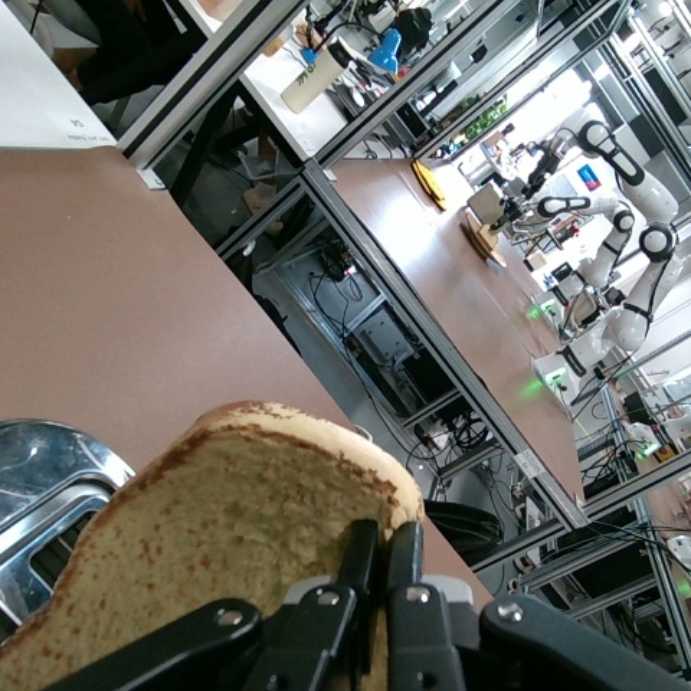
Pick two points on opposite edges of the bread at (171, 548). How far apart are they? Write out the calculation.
Real span ≈ 12.0 cm
Opposite edges: (9, 637), (370, 442)
Span in pixels = √((370 − 9)² + (637 − 442)²) = 410 px
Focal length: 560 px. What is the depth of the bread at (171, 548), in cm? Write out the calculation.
Distance = focal length × real span ÷ span in pixels = 560 × 12.0 ÷ 410 = 16.4 cm
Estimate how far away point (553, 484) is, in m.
1.51
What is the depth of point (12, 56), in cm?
65.9
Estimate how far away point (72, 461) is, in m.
0.24
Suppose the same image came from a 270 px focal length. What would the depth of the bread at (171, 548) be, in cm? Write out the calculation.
Distance = focal length × real span ÷ span in pixels = 270 × 12.0 ÷ 410 = 7.9 cm
